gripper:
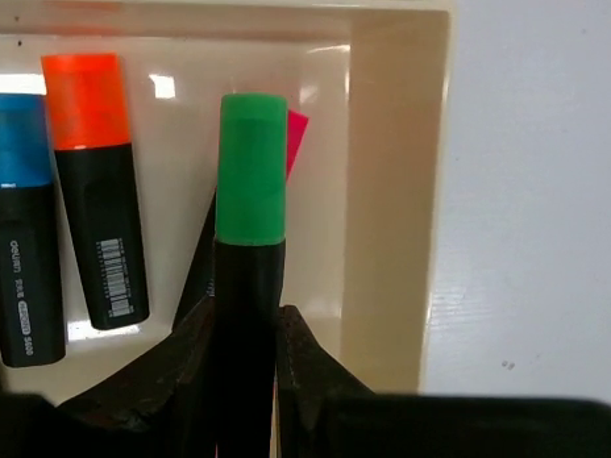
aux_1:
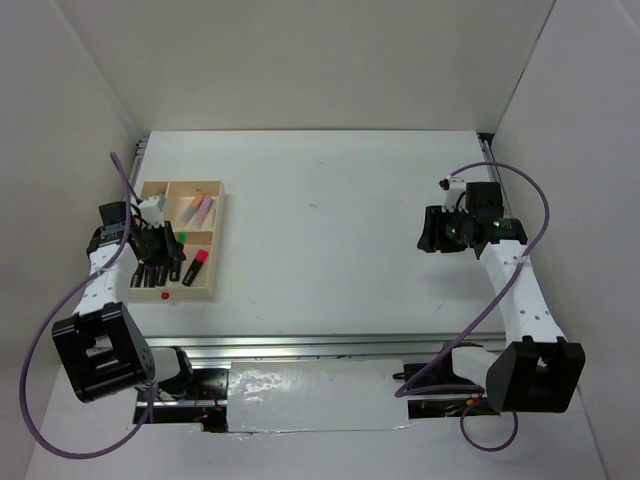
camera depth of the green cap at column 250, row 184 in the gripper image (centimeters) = 11.0
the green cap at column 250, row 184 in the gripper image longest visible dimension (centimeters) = 3.2
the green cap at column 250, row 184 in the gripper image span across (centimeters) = 1.5
